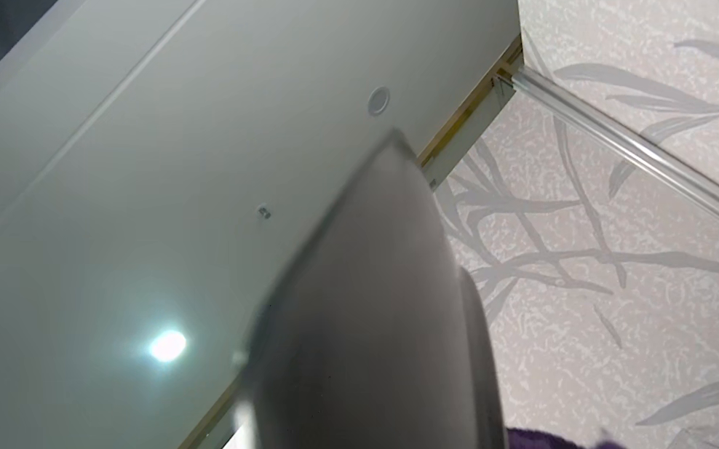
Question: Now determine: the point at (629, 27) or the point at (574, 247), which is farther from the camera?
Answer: point at (574, 247)

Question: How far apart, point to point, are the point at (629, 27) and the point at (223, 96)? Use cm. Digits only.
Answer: 150

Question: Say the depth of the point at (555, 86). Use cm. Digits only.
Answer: 82

